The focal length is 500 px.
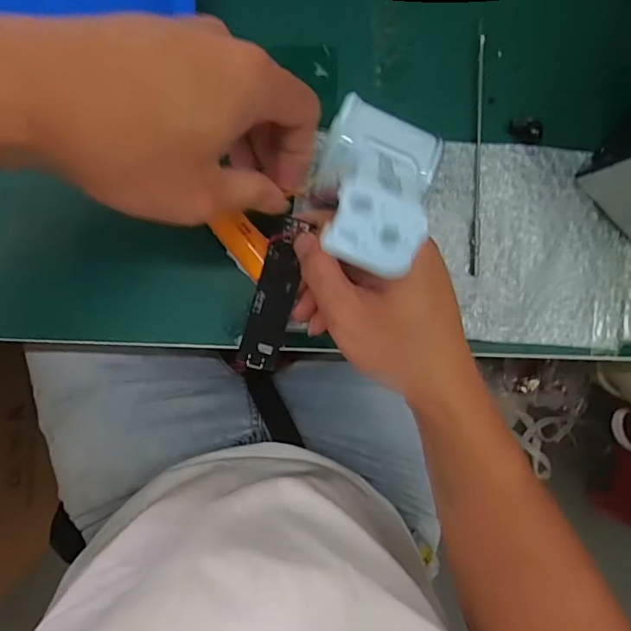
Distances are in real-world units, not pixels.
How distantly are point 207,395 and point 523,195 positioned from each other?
31.7cm

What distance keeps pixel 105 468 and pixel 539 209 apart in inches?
15.67

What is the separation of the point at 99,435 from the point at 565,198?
409 millimetres

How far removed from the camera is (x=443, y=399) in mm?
243

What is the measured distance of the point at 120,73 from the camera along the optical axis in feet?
0.511

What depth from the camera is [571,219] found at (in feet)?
1.008

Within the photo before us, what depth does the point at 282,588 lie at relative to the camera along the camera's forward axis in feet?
0.839

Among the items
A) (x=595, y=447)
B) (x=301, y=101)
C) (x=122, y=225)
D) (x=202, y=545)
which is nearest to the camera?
(x=301, y=101)

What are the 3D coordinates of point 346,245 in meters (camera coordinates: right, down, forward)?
(0.011, -0.025, 0.176)

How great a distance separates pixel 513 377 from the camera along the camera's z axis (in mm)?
1019

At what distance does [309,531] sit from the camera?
30.2cm

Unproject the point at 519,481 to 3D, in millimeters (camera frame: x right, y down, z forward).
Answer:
(106, 87, 259)

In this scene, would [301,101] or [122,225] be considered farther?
[122,225]

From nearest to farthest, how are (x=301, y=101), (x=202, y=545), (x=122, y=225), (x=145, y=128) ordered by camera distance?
(x=145, y=128)
(x=301, y=101)
(x=202, y=545)
(x=122, y=225)

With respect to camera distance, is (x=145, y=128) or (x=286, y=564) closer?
(x=145, y=128)

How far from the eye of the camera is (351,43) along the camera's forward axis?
30.4 centimetres

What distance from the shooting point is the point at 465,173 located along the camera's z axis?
1.029ft

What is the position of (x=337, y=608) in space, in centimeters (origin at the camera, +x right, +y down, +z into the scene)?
(1.2, 15.4, 26.1)

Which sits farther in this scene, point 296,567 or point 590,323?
point 590,323

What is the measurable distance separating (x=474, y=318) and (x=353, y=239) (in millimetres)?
166

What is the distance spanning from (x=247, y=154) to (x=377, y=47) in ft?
0.400

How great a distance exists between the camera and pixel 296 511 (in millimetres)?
316
